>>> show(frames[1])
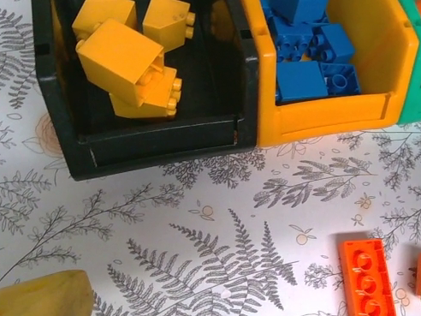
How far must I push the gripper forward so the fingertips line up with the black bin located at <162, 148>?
Roughly 0.127 m
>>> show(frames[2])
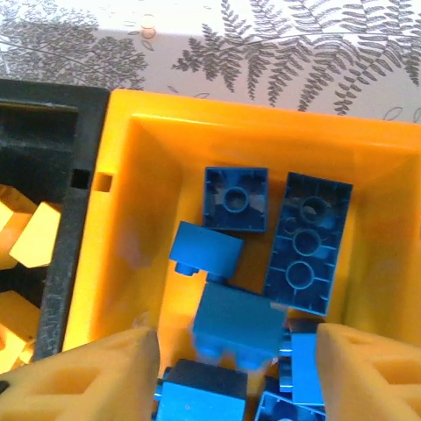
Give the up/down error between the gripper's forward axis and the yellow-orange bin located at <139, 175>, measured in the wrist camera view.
Up by 0.027 m
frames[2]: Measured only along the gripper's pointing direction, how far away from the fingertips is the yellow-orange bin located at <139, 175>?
Roughly 0.058 m
